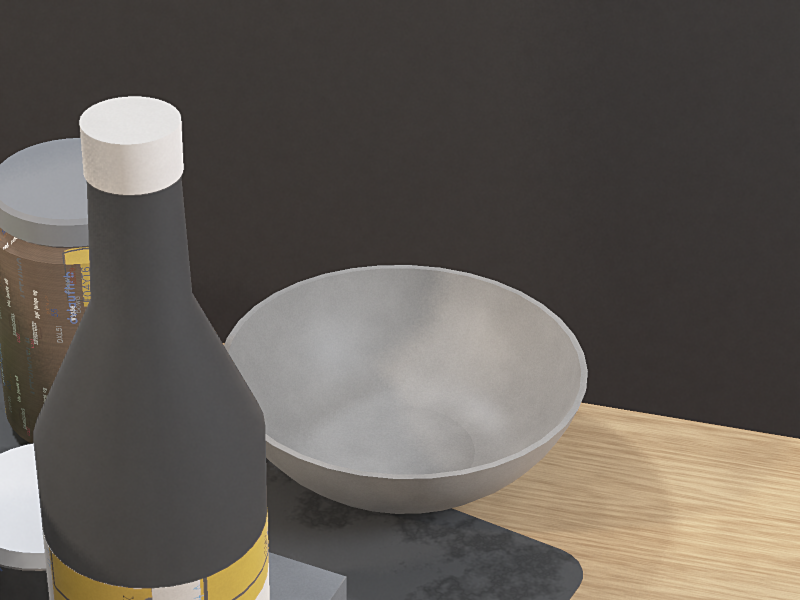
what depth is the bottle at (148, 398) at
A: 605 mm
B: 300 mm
A: 605 mm
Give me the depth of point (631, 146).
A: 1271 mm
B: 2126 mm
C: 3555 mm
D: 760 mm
A: 1271 mm
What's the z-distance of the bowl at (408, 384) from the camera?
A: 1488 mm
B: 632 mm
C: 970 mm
C: 970 mm
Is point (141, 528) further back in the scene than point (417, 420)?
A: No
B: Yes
A: No
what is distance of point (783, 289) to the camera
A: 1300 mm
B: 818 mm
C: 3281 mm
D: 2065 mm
A: 1300 mm
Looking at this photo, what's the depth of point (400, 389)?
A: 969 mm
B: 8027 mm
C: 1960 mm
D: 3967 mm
A: 969 mm
